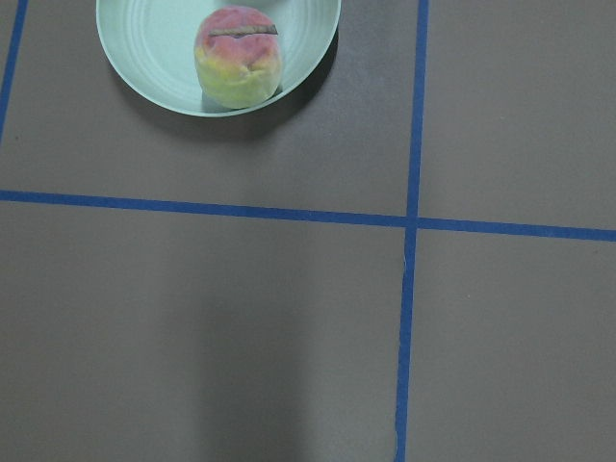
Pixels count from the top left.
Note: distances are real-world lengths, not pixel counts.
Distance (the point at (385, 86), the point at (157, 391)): 35.1 cm
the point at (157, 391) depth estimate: 39.6 cm
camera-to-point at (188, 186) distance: 41.8 cm
